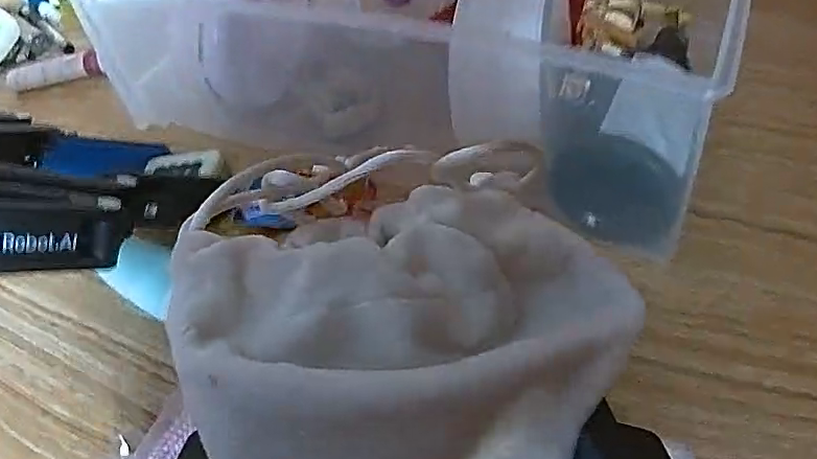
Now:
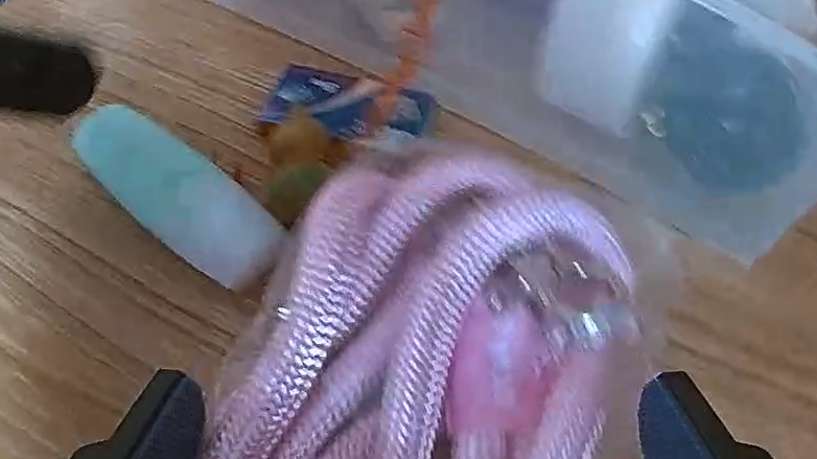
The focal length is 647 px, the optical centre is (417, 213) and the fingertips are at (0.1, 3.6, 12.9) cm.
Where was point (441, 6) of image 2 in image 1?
[375, 99]
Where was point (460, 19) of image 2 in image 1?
[394, 104]
